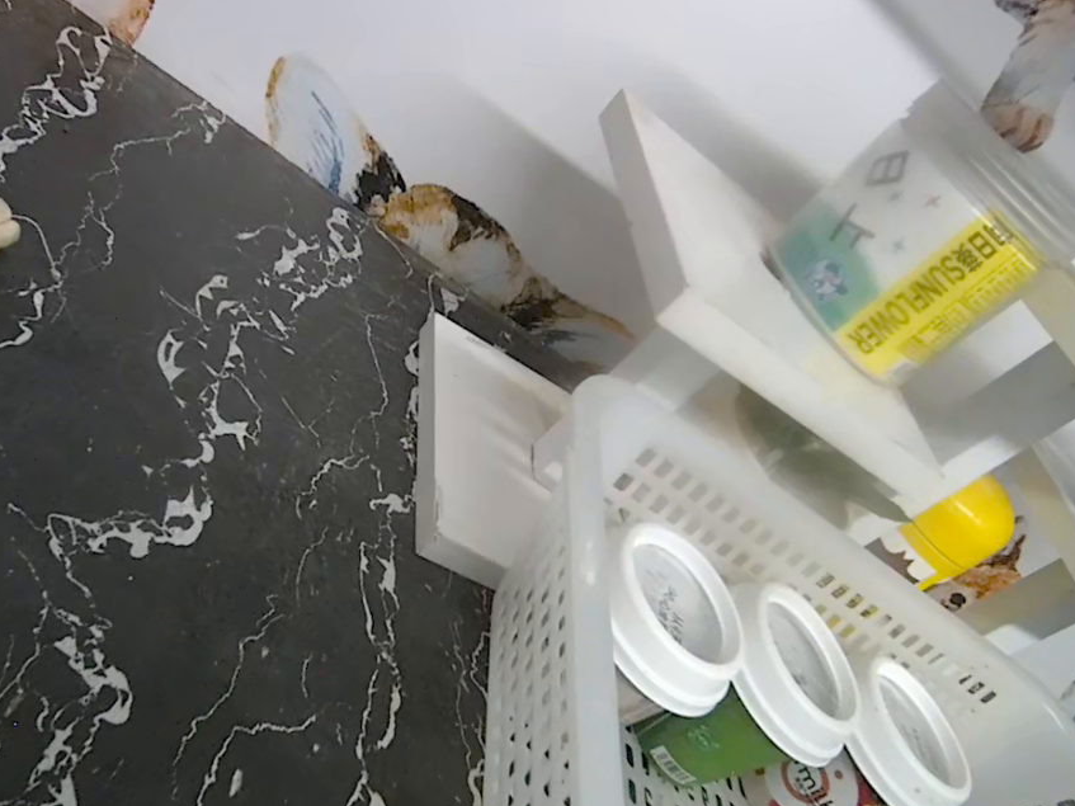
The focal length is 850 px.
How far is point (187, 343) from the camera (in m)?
0.368
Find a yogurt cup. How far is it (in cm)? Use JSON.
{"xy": [673, 609], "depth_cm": 33.3}
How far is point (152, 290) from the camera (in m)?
0.375
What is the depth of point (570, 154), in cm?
51.2
